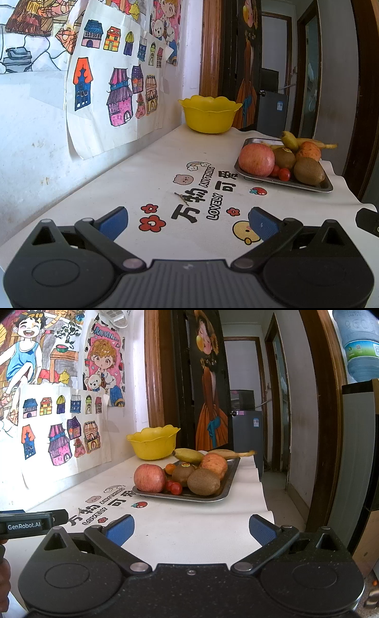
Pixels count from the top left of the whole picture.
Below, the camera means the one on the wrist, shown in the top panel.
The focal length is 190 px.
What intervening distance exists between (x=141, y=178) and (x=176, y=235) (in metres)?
0.15

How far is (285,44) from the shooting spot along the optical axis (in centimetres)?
208.5

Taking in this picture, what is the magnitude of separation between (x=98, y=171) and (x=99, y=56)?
7.80 inches

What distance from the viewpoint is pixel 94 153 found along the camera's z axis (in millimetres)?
269

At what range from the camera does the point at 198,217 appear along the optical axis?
0.22 metres

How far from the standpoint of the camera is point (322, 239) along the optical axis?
0.06 meters

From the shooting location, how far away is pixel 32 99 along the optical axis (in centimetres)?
15.9

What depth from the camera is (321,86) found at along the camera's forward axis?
140.0 centimetres

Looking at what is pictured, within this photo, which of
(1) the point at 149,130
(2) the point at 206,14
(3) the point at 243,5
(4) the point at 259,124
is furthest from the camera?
(4) the point at 259,124

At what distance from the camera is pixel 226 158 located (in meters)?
0.43

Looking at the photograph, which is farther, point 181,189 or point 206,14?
point 206,14

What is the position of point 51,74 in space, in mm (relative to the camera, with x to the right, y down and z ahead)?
(-174, -104, 177)

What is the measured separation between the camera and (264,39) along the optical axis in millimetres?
2158

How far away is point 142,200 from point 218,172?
0.16 meters

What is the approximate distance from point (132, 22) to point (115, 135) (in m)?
0.23

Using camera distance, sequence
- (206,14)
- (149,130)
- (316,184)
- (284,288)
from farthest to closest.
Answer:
(206,14)
(149,130)
(316,184)
(284,288)

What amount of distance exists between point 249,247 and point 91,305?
0.18 metres

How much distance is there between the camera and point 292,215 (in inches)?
9.02

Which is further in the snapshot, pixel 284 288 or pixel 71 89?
pixel 71 89

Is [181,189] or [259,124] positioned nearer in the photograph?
[181,189]

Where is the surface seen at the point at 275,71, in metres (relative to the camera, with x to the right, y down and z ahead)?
(1.143, -1.116, 2.173)

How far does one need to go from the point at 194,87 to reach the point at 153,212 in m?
0.63

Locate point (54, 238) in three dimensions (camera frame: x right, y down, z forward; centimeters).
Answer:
(-6.1, 3.7, 6.2)
